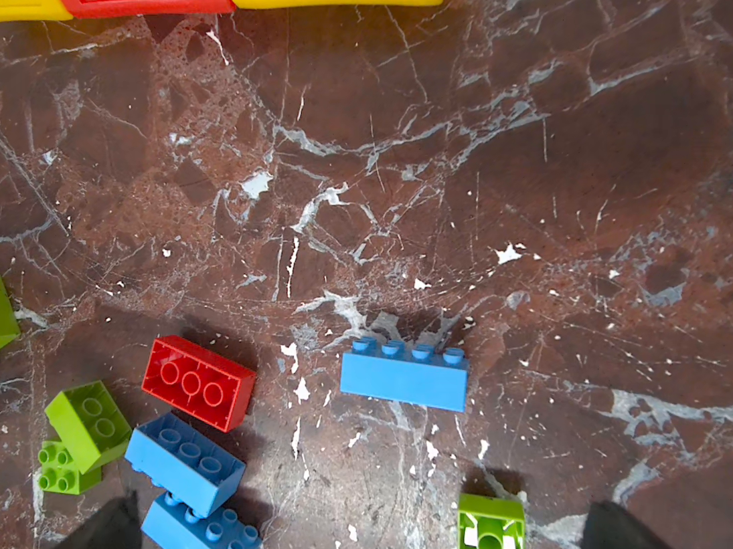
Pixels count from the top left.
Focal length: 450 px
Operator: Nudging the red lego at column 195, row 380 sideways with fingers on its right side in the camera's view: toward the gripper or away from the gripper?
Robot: away from the gripper
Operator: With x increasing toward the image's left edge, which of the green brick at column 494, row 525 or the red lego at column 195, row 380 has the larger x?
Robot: the red lego
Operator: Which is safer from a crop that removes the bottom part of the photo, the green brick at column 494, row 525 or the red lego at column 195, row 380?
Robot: the red lego
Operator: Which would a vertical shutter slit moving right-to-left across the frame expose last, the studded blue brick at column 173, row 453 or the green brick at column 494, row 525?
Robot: the studded blue brick
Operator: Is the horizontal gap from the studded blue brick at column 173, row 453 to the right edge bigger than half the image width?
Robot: yes
